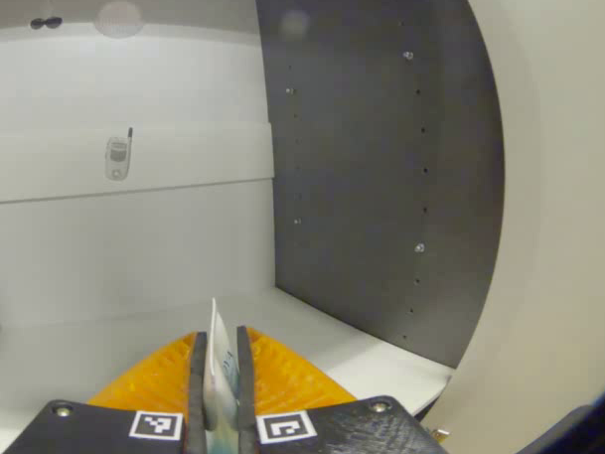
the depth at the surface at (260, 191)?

about 38.9 centimeters

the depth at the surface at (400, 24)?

about 19.8 centimeters

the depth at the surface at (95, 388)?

about 19.0 centimeters

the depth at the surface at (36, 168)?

about 22.2 centimeters

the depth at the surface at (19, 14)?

about 15.8 centimeters

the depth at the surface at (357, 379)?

about 23.8 centimeters

